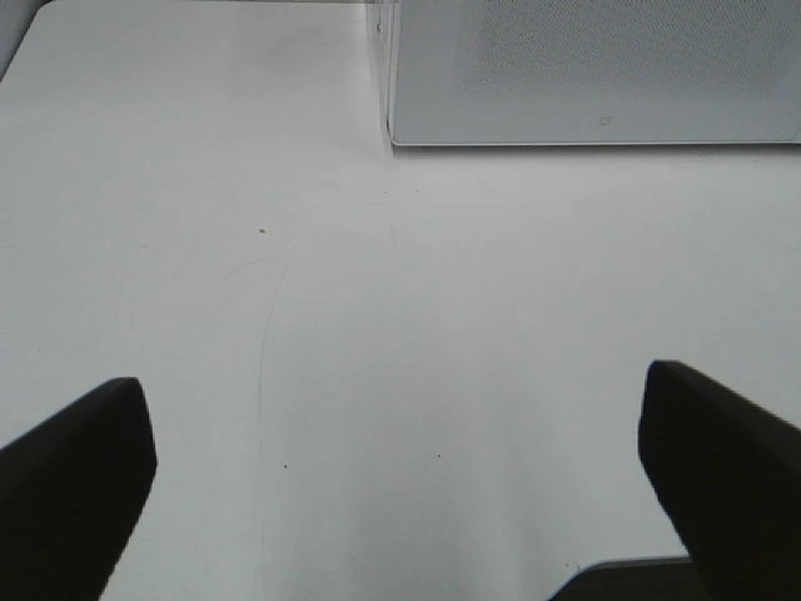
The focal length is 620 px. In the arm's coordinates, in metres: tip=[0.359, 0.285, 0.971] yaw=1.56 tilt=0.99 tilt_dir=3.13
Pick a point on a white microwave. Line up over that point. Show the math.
White microwave: at (479, 71)
Spot straight below the gripper: below the image
Offset right in the image ~ 0.067 m
Offset up in the image ~ 0.355 m
Image right, in the arm's axes = (cos(yaw), sin(yaw)) = (cos(1.56), sin(1.56)) = (0.011, 1.000)
Image up, in the arm's axes = (-sin(yaw), cos(yaw)) = (-1.000, 0.011)
Move = offset right * image right + offset up * image up = 0.067 * (0.011, 1.000) + 0.355 * (-1.000, 0.011) = (-0.354, 0.071) m
Goal = tip + move = (0.359, 0.285) + (-0.354, 0.071) = (0.005, 0.356) m
Length of the move = sqrt((-0.354)**2 + 0.071**2) = 0.361 m
Lined up to begin with (within 0.02 m)? 0.361 >= 0.02, so no
